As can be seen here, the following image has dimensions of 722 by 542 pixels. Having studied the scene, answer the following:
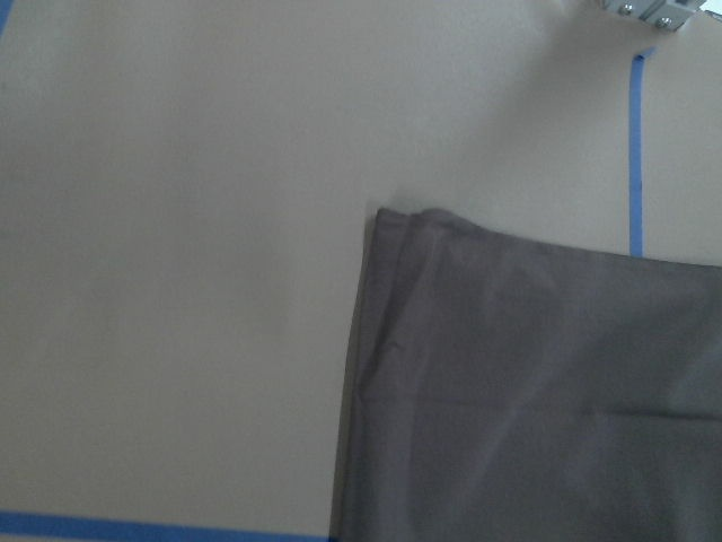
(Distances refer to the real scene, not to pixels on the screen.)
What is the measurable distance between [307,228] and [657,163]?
0.252 metres

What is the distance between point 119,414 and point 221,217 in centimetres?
11.1

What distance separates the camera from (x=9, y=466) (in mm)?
236

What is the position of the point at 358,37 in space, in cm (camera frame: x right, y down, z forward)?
(-0.2, -14.8, 32.9)

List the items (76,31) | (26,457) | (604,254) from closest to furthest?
(26,457), (76,31), (604,254)

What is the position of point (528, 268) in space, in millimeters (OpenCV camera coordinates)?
(103, -4, 323)

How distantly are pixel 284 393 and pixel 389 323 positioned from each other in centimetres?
6.8

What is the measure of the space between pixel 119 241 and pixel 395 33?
0.694ft

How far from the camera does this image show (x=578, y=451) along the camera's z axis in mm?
304

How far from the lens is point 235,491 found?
0.842ft

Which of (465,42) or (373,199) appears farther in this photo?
(465,42)

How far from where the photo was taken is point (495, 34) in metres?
0.355

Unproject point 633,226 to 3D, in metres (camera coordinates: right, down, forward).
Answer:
(0.181, -0.032, 0.349)

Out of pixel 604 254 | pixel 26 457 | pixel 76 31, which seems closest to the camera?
pixel 26 457

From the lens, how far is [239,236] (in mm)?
284

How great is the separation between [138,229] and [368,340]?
13.4 cm

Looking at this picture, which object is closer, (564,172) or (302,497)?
(302,497)

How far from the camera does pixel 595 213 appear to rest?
0.344 m

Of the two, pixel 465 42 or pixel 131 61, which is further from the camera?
pixel 465 42

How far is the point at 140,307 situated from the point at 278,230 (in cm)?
8.1

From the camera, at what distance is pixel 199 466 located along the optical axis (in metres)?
0.255

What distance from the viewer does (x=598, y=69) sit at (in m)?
0.370

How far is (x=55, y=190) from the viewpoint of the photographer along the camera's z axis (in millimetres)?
266
